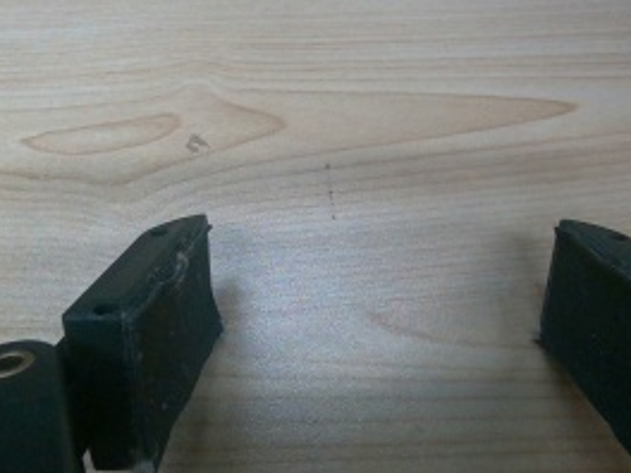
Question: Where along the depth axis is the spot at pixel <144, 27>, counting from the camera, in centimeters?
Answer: 14 centimeters.

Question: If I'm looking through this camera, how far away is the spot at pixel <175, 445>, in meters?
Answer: 0.10 meters.

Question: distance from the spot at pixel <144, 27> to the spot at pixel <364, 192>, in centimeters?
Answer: 8 centimeters.

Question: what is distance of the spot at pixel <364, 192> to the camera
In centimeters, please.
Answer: 12 centimeters.

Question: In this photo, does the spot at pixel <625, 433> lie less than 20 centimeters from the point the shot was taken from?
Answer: Yep.

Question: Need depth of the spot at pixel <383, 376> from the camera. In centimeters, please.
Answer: 10 centimeters.

